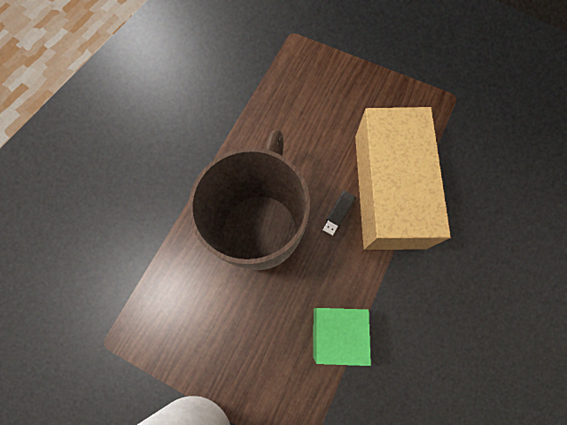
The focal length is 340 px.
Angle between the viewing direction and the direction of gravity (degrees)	17°
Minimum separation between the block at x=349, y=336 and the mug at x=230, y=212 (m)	0.051 metres
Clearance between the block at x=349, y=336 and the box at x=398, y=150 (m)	0.062 metres
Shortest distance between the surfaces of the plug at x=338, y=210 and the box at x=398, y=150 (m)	0.005 metres
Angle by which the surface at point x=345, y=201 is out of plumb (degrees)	89°
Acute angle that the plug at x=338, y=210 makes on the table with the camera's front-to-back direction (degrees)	35°
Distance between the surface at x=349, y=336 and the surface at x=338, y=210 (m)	0.130 metres
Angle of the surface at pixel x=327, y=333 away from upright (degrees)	90°
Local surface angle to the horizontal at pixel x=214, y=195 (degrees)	86°
